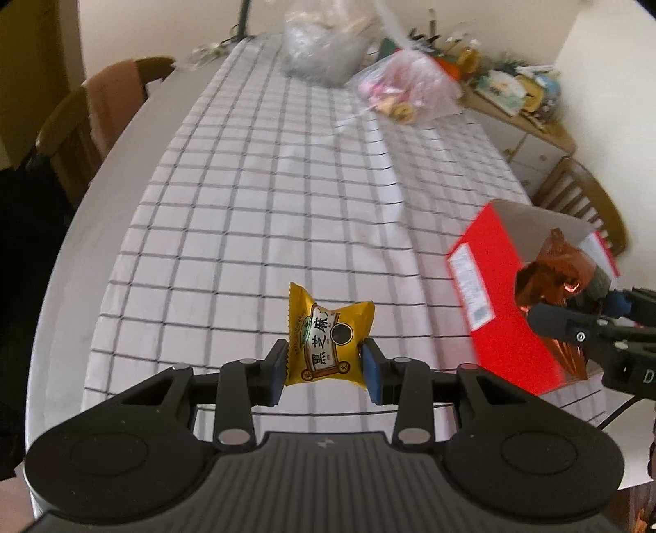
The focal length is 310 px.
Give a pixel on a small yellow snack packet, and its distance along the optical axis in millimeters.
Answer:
(328, 338), 150 millimeters

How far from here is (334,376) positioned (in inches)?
5.62

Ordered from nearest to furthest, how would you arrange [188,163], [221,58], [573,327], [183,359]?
1. [573,327]
2. [183,359]
3. [188,163]
4. [221,58]

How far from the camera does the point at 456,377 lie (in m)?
0.089

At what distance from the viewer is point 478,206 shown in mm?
464

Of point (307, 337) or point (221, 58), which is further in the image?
point (221, 58)

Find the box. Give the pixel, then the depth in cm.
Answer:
(496,287), 28.6 cm

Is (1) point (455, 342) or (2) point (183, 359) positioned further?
(1) point (455, 342)

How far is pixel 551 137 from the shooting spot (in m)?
0.838

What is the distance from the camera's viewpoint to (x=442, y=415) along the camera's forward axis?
0.860 feet

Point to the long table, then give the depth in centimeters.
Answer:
(286, 184), 39.2 centimeters

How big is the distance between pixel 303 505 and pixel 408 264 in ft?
1.112

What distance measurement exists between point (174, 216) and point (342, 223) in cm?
20.5

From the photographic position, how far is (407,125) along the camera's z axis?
573 mm

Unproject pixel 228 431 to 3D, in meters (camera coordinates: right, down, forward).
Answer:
(-0.022, 0.036, 0.061)

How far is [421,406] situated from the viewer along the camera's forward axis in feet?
0.234

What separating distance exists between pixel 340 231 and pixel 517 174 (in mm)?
973

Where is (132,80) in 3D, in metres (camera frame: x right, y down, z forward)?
(-0.475, -0.477, 0.533)

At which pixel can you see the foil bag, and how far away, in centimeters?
(550, 279), 14.3 centimeters

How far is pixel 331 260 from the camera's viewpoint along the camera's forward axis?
1.116 feet

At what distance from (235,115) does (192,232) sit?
272 mm
